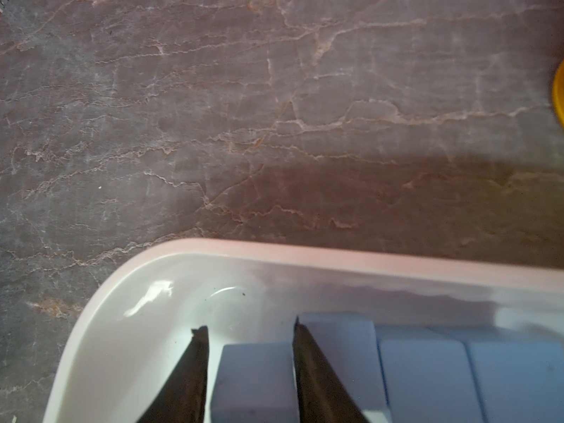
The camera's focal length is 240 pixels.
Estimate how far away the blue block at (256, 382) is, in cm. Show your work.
Real size ≈ 2.5 cm
Edges: (215, 382), (293, 382)
Size in the image = 293 - 215 = 78 px
Depth = focal length * real size / size in the image = 240 * 2.5 / 78 = 7.7 cm
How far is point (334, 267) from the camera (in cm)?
7.3
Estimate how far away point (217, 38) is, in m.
0.199
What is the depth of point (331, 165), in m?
0.149
